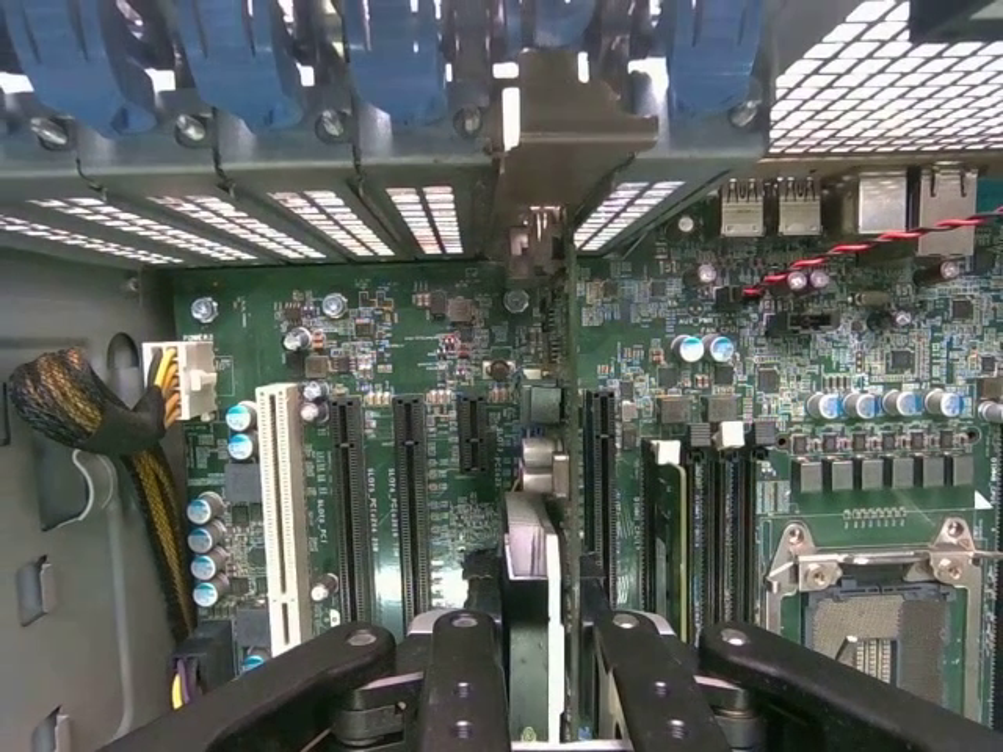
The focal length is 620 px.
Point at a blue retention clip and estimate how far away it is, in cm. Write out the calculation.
Pixel: (237, 65)
Edges: (193, 74), (289, 47)
Size in pixels = √((289 − 193)² + (74 − 47)²) = 100 px
True size ≈ 1.2 cm
Distance = focal length × true size / size in pixels = 620 × 1.2 / 100 = 7.4 cm
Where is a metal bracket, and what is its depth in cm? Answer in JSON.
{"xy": [543, 159], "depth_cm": 9.6}
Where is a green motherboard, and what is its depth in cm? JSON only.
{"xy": [422, 423], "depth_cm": 20.1}
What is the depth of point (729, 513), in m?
0.205
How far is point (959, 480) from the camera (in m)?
0.205
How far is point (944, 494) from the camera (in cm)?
20.9
